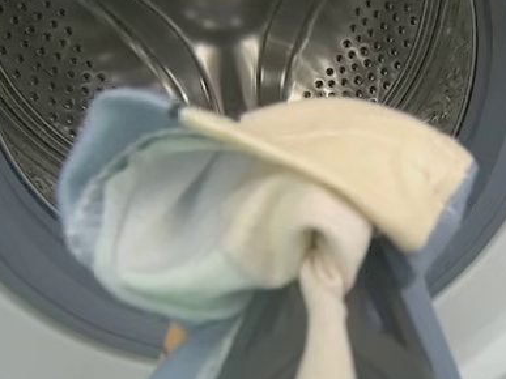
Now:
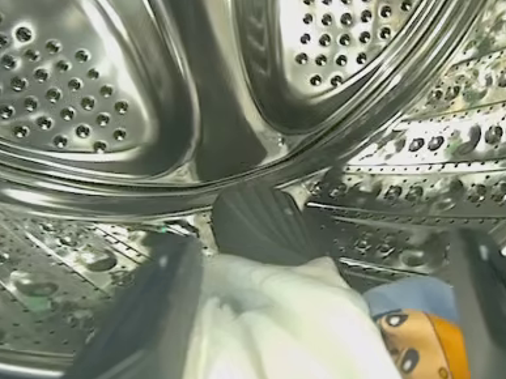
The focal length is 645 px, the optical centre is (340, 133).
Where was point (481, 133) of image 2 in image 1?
hidden
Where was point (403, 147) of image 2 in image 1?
hidden
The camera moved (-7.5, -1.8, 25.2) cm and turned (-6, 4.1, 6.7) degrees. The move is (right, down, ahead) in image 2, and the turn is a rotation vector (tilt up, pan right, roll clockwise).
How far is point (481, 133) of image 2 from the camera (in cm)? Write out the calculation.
In image 1: hidden, so can't triangulate
Depth ≈ 40.7 cm
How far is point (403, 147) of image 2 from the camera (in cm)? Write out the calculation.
In image 1: hidden, so can't triangulate
Depth ≈ 45.2 cm
